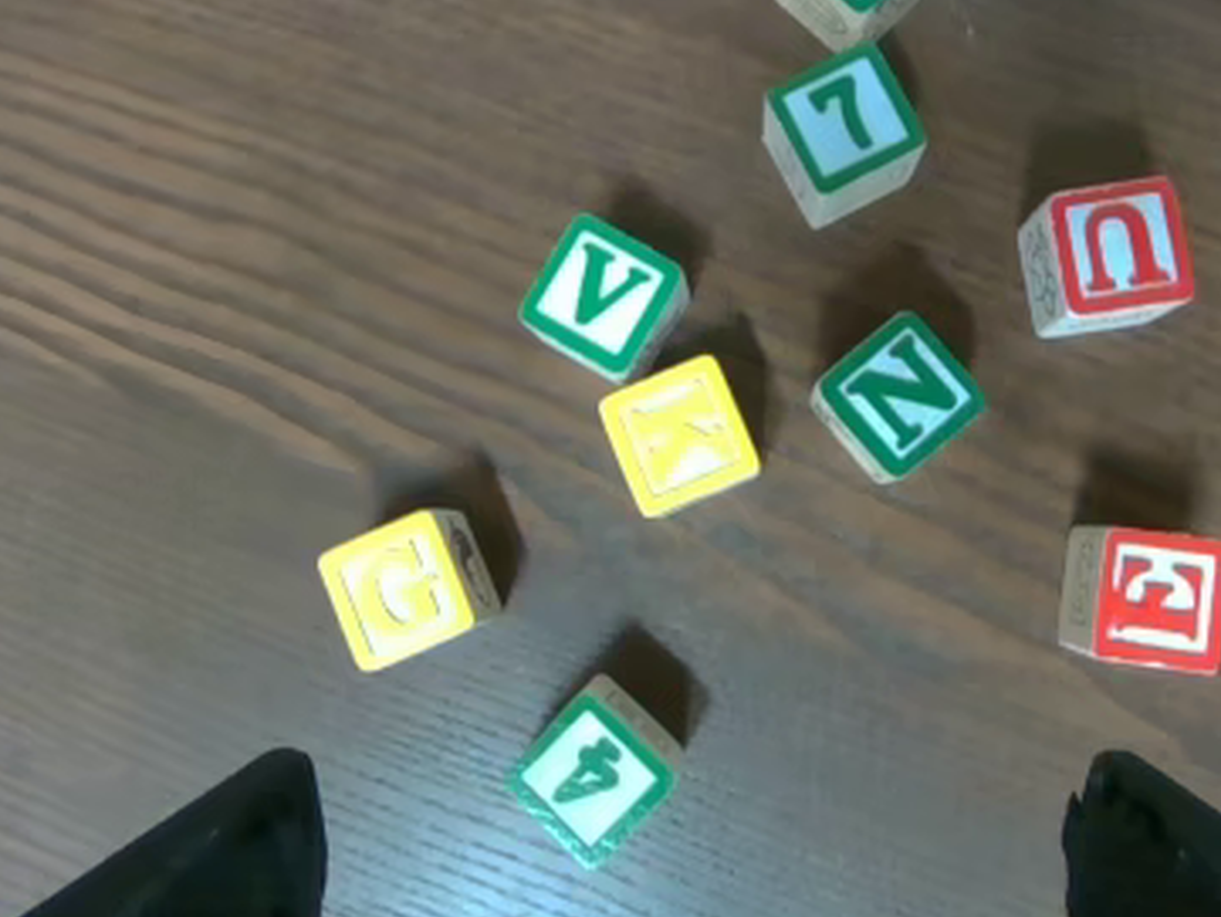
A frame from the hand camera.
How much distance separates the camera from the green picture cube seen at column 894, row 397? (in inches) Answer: approx. 10 inches
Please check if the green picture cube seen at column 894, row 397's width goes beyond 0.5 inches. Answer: yes
